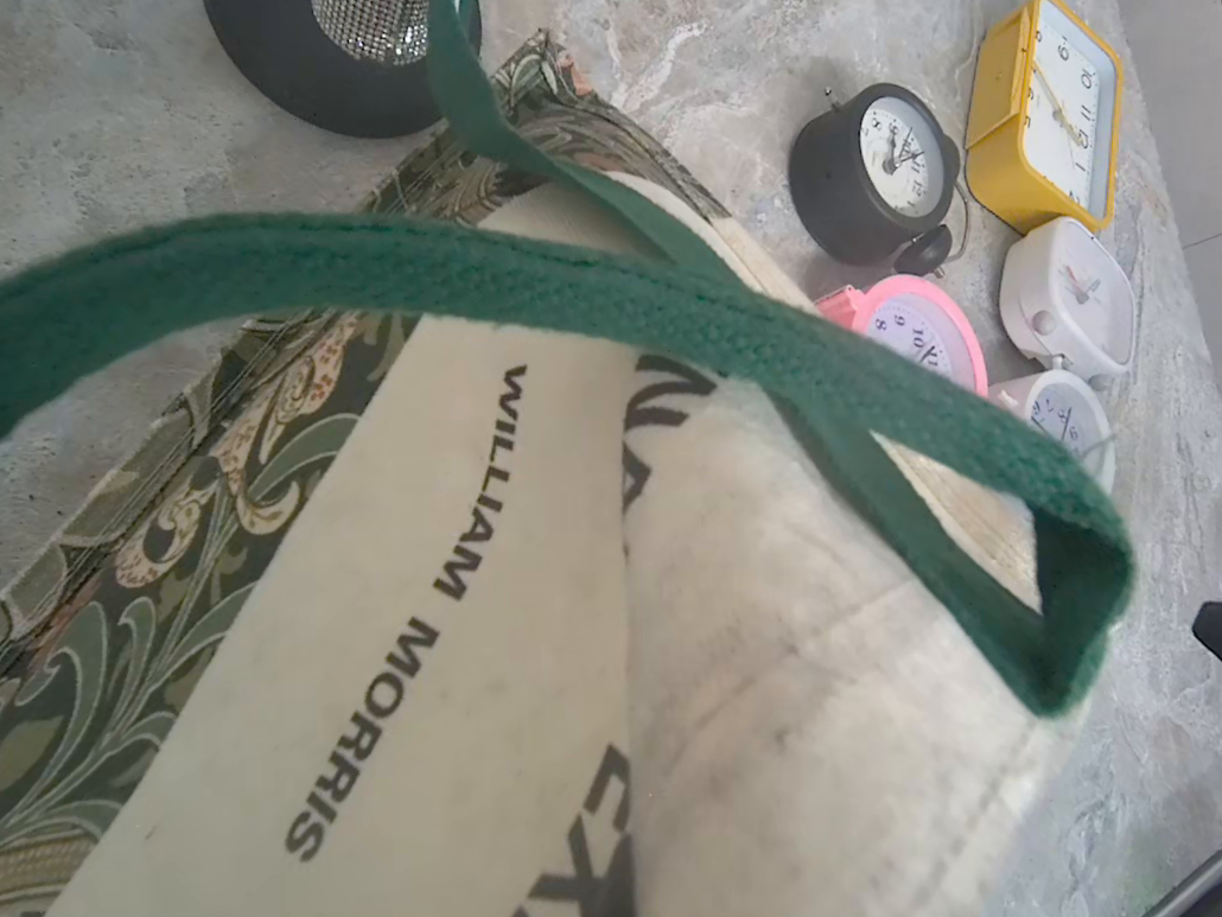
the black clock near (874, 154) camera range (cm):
45.0
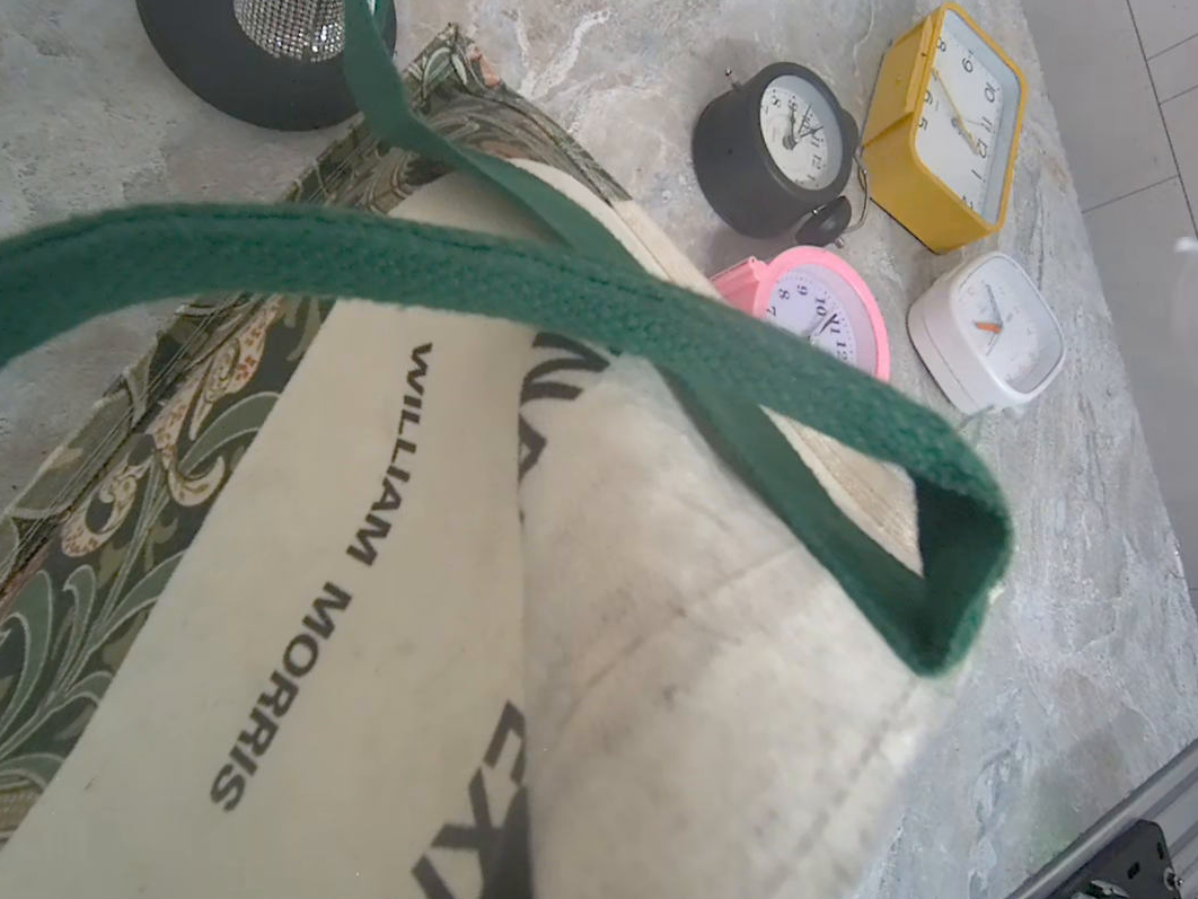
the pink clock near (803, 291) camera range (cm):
45.5
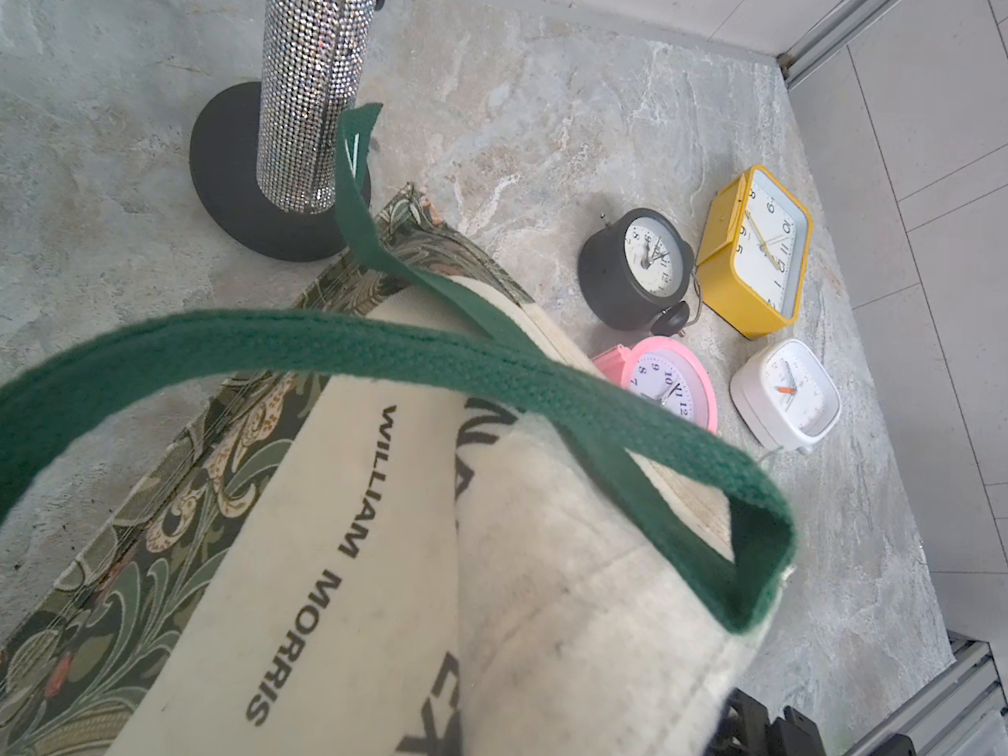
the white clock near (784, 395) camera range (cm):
51.7
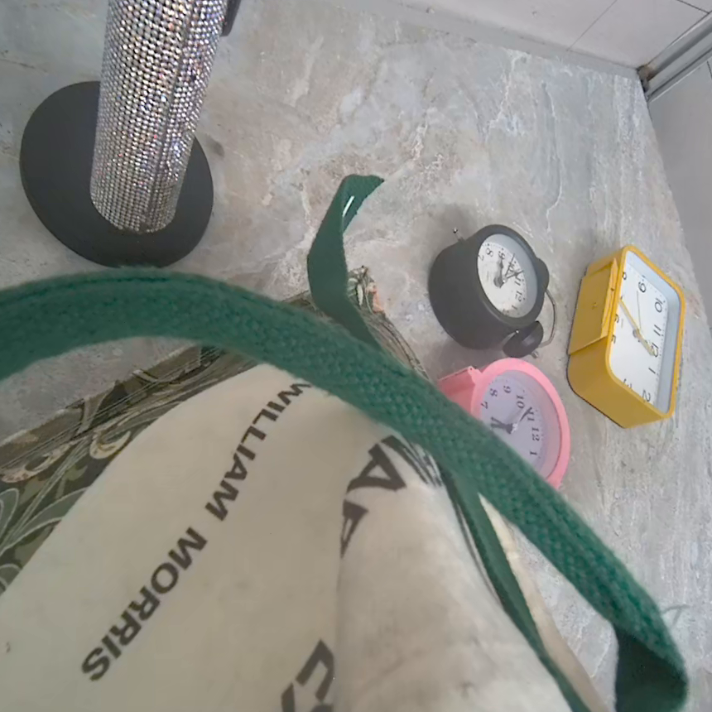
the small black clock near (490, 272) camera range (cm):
45.0
